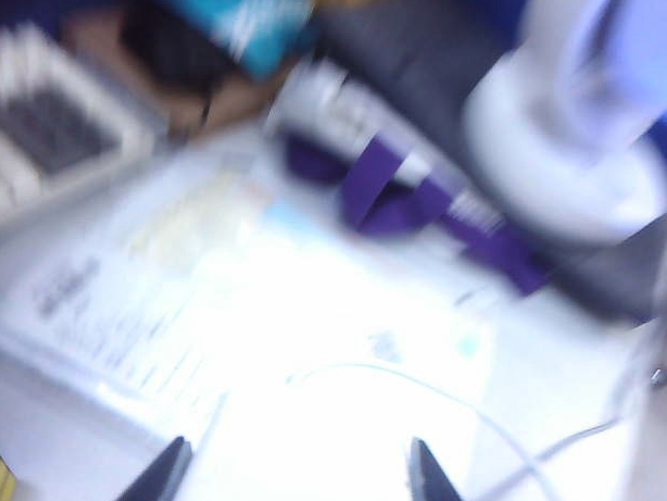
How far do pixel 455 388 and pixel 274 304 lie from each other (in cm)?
14.1

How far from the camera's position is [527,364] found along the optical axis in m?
0.391

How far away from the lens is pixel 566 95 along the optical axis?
0.380 m

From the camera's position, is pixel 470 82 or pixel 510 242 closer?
pixel 510 242

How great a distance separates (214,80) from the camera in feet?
1.483

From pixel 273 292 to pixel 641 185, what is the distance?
0.337 metres

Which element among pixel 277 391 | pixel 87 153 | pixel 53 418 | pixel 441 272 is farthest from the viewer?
pixel 441 272

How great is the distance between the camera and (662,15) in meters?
0.309

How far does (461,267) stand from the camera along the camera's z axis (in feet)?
1.443

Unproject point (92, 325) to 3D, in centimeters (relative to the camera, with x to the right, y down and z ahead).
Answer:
(-14.6, 4.6, 30.5)

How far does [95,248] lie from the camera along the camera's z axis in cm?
33.9

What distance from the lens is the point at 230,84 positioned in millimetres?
470

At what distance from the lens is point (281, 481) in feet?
0.904

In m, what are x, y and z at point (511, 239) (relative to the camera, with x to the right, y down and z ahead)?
(0.157, -0.010, 0.434)

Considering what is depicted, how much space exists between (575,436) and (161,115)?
1.374 ft

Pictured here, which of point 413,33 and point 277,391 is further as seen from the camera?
point 413,33

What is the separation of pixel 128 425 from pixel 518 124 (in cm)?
36.0

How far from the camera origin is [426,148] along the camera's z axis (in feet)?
1.443

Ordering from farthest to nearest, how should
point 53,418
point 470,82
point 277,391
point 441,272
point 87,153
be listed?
point 470,82
point 441,272
point 87,153
point 277,391
point 53,418

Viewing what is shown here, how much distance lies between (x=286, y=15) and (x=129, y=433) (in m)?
0.416

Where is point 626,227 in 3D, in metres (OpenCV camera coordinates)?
(0.247, -0.019, 0.412)

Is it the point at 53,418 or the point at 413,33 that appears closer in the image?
the point at 53,418

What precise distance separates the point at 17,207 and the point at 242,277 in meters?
0.146
